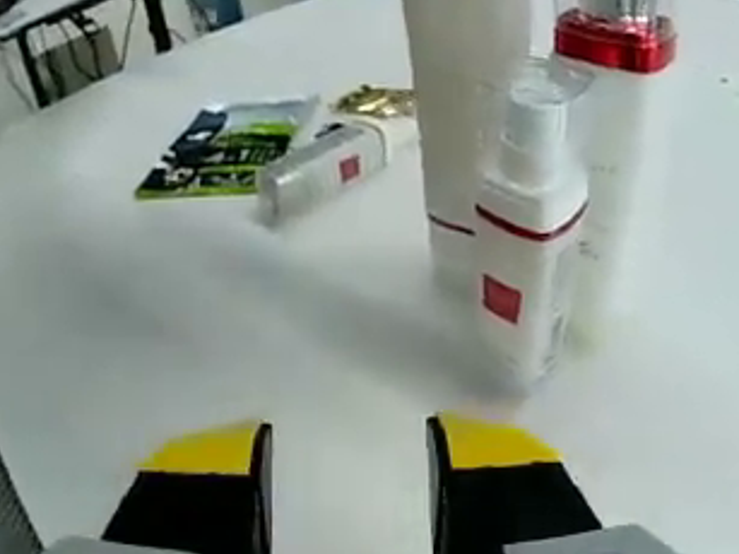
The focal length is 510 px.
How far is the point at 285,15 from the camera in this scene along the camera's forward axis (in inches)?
29.35

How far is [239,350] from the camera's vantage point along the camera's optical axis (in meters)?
0.229

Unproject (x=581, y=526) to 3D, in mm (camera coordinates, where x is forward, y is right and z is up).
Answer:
(70, 34, -41)

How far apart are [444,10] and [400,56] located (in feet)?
1.206

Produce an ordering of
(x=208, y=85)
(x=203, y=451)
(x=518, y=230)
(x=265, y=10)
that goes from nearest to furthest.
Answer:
1. (x=203, y=451)
2. (x=518, y=230)
3. (x=208, y=85)
4. (x=265, y=10)

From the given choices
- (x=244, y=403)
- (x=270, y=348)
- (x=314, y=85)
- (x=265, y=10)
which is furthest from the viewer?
(x=265, y=10)

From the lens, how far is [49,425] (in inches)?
7.86

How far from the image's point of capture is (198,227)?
307 millimetres

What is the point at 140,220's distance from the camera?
0.321m

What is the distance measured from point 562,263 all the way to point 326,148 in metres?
0.194

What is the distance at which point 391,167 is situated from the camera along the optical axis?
33.4cm

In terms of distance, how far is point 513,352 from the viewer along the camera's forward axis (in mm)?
171

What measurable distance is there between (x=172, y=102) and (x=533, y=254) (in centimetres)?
47.1

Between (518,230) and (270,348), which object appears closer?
(518,230)

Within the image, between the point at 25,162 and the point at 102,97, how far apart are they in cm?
16.5

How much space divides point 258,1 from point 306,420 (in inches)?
155.53

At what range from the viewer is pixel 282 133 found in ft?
1.260

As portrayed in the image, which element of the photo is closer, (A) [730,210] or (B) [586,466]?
(B) [586,466]

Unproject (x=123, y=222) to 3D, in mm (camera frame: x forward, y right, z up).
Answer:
(322, -169, 33)

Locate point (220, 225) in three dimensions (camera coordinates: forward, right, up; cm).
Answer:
(30.8, -9.3, 3.1)

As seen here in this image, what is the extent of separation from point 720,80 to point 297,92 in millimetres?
431

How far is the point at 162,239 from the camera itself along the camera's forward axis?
0.302m
